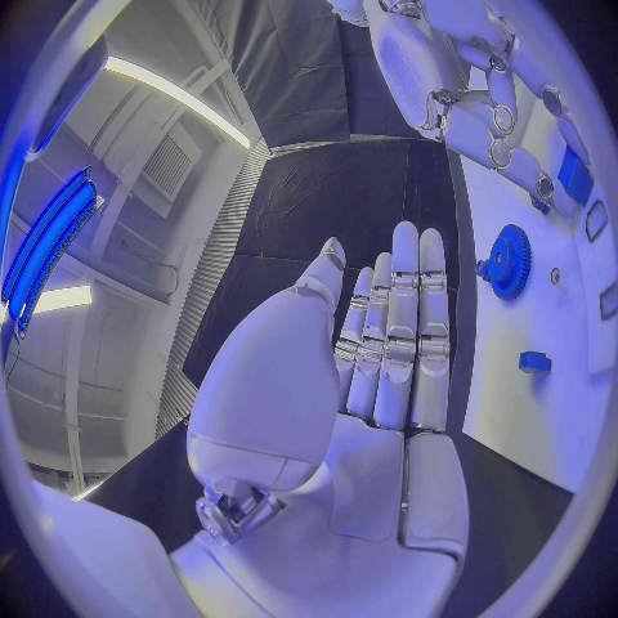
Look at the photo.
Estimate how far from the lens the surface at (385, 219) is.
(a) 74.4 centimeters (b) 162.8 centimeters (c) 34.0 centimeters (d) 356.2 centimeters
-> a
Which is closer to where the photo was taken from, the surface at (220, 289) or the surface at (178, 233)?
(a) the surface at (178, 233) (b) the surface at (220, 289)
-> b
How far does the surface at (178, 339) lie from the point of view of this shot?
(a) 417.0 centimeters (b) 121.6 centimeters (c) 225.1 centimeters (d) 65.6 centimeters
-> b
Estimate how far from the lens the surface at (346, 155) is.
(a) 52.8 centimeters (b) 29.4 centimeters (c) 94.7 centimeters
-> c
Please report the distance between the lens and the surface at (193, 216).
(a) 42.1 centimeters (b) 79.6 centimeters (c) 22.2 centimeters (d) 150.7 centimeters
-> d
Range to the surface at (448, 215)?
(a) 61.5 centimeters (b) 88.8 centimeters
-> a
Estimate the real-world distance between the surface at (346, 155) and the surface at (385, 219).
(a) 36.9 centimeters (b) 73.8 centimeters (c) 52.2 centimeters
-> c
